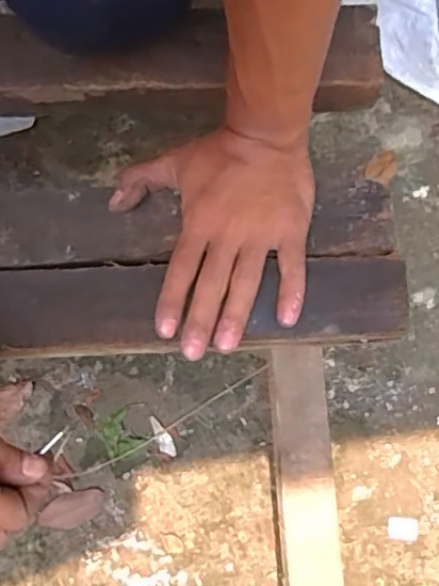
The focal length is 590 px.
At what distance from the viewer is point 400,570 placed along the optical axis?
65.7 centimetres

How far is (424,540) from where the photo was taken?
0.667 m

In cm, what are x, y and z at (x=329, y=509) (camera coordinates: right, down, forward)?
(7.7, 15.2, 40.4)

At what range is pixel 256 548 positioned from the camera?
66.9cm

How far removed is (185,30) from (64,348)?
236 mm

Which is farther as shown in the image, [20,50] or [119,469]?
[119,469]

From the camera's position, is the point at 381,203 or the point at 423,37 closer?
the point at 381,203

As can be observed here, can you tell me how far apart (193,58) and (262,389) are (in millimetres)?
401

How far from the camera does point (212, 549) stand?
0.668 meters

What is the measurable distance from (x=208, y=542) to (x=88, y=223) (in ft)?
1.387

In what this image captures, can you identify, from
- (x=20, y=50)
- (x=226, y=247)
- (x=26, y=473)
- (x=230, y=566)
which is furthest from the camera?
(x=230, y=566)

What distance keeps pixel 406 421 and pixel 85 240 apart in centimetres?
46.9

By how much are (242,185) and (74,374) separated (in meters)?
0.419

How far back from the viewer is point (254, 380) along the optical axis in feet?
2.359

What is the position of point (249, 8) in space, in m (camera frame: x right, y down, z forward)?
(0.015, -0.134, 0.295)

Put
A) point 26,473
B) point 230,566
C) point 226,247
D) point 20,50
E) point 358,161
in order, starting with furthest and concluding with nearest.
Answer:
point 358,161 → point 230,566 → point 20,50 → point 226,247 → point 26,473

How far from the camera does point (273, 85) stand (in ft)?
1.146

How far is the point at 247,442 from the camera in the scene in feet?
2.300

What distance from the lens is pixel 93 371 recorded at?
0.731 metres

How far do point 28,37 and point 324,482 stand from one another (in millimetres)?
387

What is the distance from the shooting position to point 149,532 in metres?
0.672

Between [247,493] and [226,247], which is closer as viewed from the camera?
[226,247]

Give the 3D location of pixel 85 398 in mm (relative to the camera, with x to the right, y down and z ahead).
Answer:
(-164, 130, 721)
